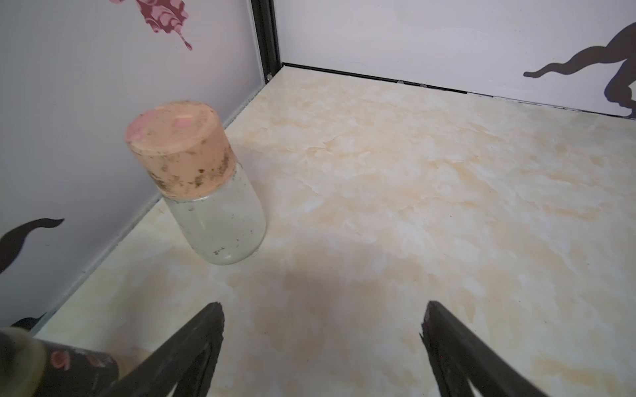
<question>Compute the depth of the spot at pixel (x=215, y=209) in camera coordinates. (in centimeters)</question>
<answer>Roughly 14.9 cm from the viewpoint.</answer>
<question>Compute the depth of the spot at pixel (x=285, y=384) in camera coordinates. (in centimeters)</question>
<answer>Roughly 13.6 cm from the viewpoint.</answer>
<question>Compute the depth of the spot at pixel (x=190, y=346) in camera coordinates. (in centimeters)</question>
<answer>Roughly 7.3 cm from the viewpoint.</answer>
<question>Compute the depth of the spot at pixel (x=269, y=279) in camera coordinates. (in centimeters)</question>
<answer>Roughly 17.5 cm from the viewpoint.</answer>
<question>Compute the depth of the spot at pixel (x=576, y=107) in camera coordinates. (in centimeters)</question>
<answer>Roughly 36.5 cm from the viewpoint.</answer>
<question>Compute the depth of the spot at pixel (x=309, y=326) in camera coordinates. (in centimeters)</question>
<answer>Roughly 15.5 cm from the viewpoint.</answer>
